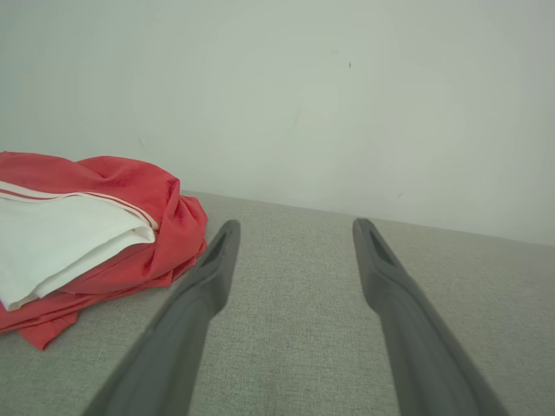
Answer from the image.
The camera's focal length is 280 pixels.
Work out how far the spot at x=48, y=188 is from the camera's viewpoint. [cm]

Maybe 27.4 cm.

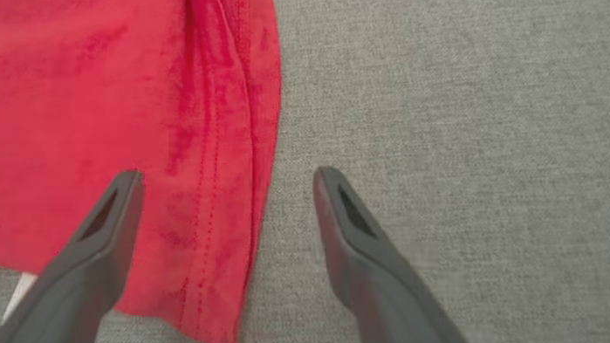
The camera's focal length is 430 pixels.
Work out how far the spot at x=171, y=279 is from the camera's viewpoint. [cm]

Maybe 12.7 cm.

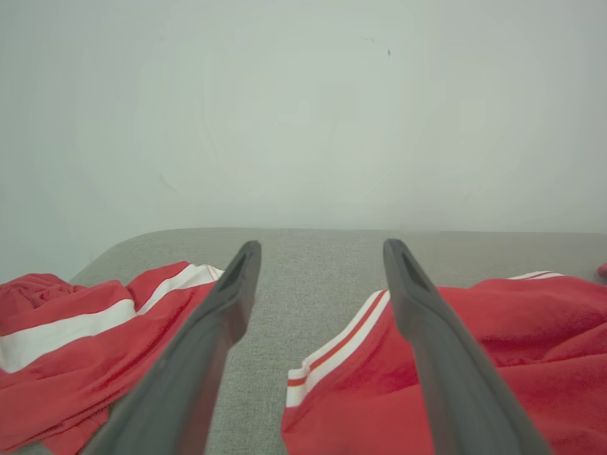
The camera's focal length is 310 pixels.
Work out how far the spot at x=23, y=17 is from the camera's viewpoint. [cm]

Maybe 49.5 cm.

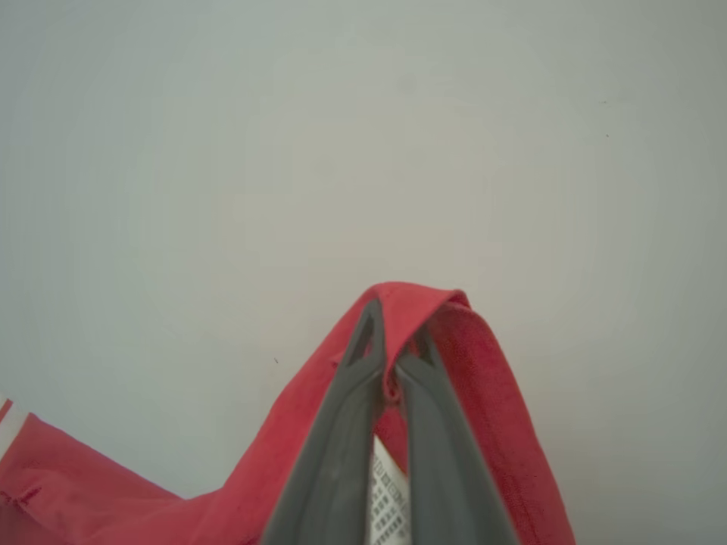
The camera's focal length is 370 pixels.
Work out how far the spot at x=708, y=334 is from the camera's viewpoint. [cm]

Maybe 28.2 cm.

